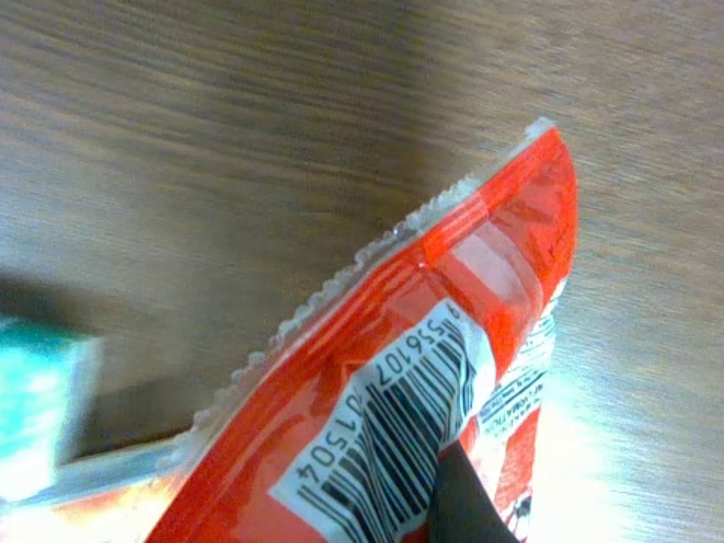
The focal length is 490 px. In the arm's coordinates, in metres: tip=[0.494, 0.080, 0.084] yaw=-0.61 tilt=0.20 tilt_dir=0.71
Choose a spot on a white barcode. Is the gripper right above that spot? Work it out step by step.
White barcode: pixel (379, 438)
Spot straight below the gripper: (363, 309)
Offset right in the picture: about 0.000 m
Offset up in the picture: about 0.014 m (as if seen from straight overhead; perspective puts the point's pixel below the landing spot)
Picture right, in the arm's axes = (cos(yaw), sin(yaw)) = (cos(-0.61), sin(-0.61)) = (0.820, -0.573)
Picture up, in the arm's axes = (-sin(yaw), cos(yaw)) = (0.573, 0.820)
Move = offset right * picture right + offset up * picture up = 0.000 * (0.820, -0.573) + 0.014 * (0.573, 0.820) = (0.008, 0.011) m
New position = tip + move = (0.494, 0.080) + (0.008, 0.011) = (0.502, 0.091) m
Distance to move = sqrt(0.008^2 + 0.011^2) = 0.014 m
Lined up (within 0.02 m)? 0.014 < 0.02, so yes
